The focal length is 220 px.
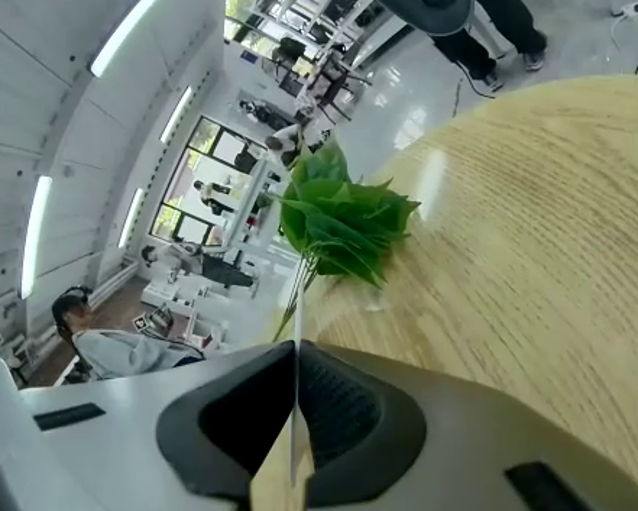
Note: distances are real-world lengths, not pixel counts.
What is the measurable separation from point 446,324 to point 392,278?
0.190 ft

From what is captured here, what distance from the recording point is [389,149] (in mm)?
1534

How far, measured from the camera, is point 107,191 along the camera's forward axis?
255.0 centimetres

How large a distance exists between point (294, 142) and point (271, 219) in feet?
6.484

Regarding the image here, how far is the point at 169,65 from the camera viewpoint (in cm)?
234.1

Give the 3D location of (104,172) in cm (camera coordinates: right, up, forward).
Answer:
(-319.2, 118.4, 225.0)

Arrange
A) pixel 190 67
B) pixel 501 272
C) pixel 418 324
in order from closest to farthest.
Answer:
pixel 501 272 < pixel 418 324 < pixel 190 67

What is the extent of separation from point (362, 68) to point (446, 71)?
6.552 ft

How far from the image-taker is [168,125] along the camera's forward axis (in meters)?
3.056

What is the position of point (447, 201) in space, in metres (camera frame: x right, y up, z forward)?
(0.098, 0.039, 0.150)

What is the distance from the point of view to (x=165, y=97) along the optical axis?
2.660 metres

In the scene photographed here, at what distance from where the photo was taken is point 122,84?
1.629 m

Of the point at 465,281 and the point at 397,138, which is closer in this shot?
the point at 465,281

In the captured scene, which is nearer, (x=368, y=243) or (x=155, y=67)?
(x=368, y=243)

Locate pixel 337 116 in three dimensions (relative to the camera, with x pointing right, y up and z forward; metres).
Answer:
(0.293, 1.942, 2.719)

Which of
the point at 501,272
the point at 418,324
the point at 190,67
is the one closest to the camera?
the point at 501,272

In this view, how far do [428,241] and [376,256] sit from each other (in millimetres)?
44

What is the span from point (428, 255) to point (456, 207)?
0.131ft

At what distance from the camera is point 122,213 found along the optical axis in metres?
3.067

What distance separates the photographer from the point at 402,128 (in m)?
1.461

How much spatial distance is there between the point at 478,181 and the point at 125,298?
5371 millimetres

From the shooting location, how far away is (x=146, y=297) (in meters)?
3.790
